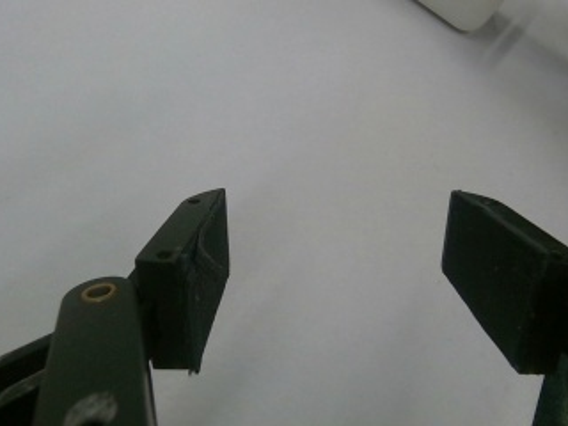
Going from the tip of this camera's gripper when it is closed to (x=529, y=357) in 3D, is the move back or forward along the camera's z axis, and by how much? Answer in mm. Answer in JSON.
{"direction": "back", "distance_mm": 36}

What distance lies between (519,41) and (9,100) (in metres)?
0.40

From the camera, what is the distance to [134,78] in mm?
212

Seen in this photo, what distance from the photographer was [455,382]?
175mm

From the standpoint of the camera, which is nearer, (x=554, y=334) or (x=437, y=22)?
(x=554, y=334)

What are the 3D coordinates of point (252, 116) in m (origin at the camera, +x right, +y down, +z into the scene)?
(-0.017, -0.056, 0.221)

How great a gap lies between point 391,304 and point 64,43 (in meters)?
0.22

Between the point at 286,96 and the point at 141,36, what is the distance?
0.304 feet

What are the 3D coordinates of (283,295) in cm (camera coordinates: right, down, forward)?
(0.0, 3.7, 17.4)

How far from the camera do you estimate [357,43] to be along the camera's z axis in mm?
280

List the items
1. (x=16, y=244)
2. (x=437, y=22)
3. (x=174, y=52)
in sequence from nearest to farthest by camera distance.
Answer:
(x=16, y=244), (x=174, y=52), (x=437, y=22)

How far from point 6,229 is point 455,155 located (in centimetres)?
24.8

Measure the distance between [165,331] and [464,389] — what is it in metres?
0.16

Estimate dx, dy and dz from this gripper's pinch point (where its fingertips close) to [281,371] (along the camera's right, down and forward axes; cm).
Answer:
(-1.5, 5.9, 4.6)

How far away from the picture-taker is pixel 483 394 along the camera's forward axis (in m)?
0.17

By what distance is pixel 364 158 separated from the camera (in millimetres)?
228

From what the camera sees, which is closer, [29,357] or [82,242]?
[29,357]

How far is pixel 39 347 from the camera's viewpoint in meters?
0.07

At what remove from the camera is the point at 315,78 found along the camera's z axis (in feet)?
0.82

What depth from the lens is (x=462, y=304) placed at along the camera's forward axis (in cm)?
19.6

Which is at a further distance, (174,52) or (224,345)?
(174,52)

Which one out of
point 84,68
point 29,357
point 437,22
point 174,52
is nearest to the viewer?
point 29,357

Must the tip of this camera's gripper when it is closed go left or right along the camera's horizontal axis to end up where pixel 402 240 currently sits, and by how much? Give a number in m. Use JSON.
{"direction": "right", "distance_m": 0.050}

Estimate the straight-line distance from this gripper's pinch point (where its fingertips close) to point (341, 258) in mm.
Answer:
82

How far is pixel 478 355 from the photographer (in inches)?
7.26

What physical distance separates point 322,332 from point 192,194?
0.09 metres

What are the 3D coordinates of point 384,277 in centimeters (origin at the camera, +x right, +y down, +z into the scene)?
(5.1, 3.3, 19.2)
